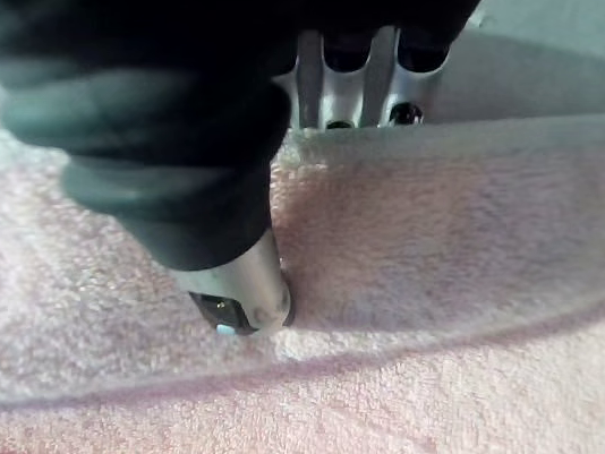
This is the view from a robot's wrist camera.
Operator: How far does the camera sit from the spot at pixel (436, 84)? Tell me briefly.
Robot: Somewhere near 12.1 cm.
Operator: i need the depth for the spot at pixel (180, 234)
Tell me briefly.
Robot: 6.8 cm, roughly.
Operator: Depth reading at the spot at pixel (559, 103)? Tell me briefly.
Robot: Looks like 13.4 cm.
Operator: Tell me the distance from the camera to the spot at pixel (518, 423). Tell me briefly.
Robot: Depth: 13.6 cm.
